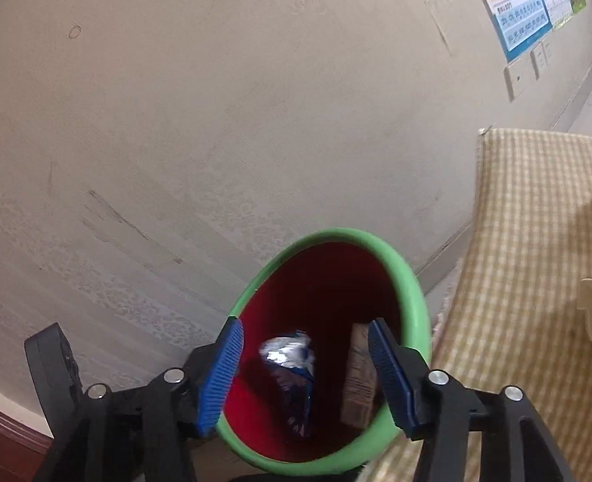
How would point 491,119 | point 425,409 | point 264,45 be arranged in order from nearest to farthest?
point 425,409 → point 264,45 → point 491,119

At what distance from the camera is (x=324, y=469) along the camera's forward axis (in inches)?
4.39

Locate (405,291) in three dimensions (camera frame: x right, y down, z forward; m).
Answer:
(0.074, 0.033, 0.172)

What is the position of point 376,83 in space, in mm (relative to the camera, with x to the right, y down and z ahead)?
(119, -241, 352)

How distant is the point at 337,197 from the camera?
0.447 metres

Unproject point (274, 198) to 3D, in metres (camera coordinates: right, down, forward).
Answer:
(-0.033, -0.064, 0.410)

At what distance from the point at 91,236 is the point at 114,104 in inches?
7.58

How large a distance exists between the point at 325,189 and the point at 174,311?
13.53 inches

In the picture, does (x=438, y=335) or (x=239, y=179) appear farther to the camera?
(x=239, y=179)

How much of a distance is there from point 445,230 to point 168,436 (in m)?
0.695

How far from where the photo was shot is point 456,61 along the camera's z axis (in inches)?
14.28

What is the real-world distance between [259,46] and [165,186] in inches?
8.65

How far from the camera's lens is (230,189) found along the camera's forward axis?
37.6 centimetres

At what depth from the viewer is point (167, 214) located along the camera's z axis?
35.8 centimetres

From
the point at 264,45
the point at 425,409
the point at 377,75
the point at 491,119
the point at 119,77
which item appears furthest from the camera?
the point at 491,119

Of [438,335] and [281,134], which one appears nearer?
[438,335]

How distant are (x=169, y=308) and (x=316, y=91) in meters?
0.429

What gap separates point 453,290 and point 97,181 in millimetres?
422

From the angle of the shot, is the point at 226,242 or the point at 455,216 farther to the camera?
the point at 455,216

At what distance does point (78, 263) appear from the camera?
0.332 metres

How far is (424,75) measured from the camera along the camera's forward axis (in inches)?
14.36

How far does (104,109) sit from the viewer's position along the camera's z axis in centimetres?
24.4

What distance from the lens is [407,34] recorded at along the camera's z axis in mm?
314
